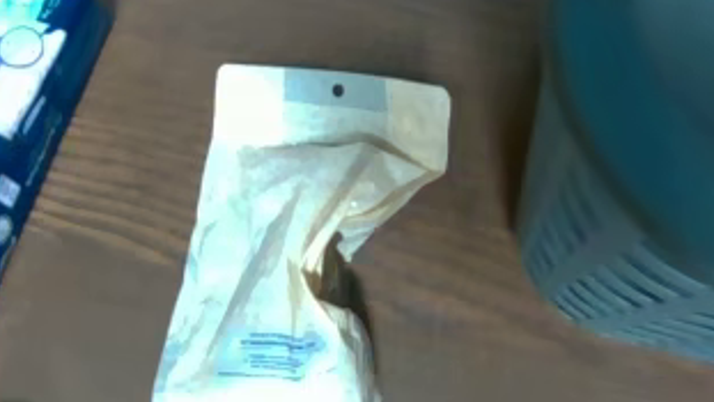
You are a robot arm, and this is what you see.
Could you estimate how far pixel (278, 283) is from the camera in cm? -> Around 38.3 cm.
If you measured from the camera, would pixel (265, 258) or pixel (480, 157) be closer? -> Pretty sure it's pixel (265, 258).
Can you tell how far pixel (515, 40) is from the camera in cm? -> It's roughly 48.2 cm from the lens.
